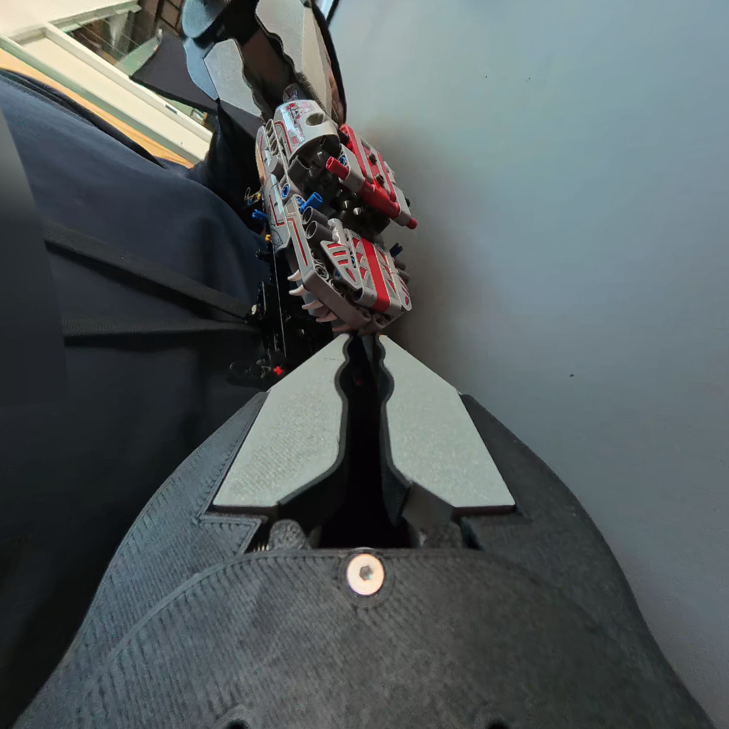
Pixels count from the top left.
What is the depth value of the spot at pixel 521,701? 3.8 centimeters
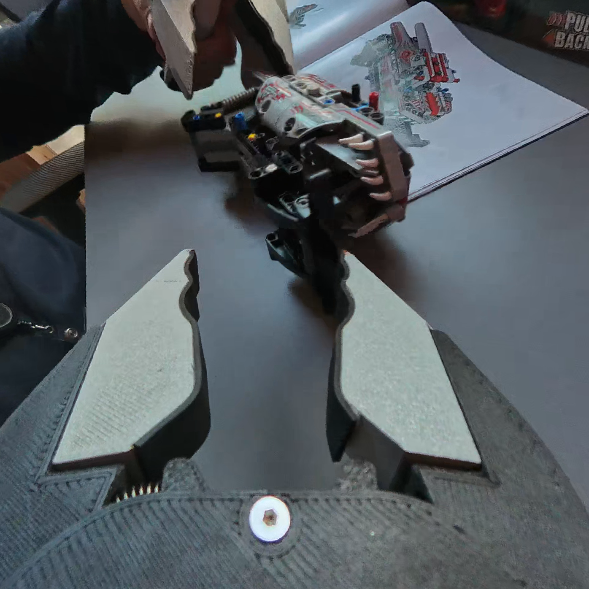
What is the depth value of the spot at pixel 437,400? 7.6 centimeters
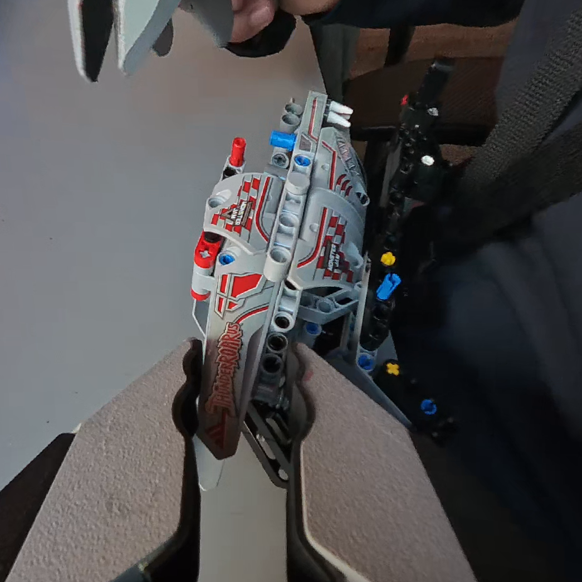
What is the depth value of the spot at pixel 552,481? 15.3 centimeters
